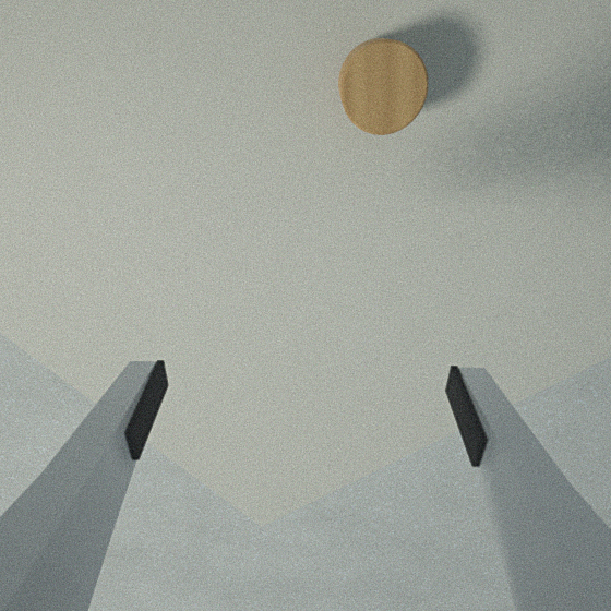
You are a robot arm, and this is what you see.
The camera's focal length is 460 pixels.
The nearer to the camera, of the cylinder seen at <383, 85> and the surface at <208, 192>, is the cylinder seen at <383, 85>.
Depth comparison of the surface at <419, 174> and the surface at <510, 351>: the farther is the surface at <510, 351>.
The estimated depth of the surface at <148, 602> from the camera is 41.2 cm.
The real-world distance between the cylinder seen at <383, 85> and the surface at <148, 602> is approximately 45.6 cm.
Straight-line distance, the surface at <208, 192> to the surface at <510, 351>: 18.4 cm.
The scene depth at the surface at <243, 422> is 29.4 cm.
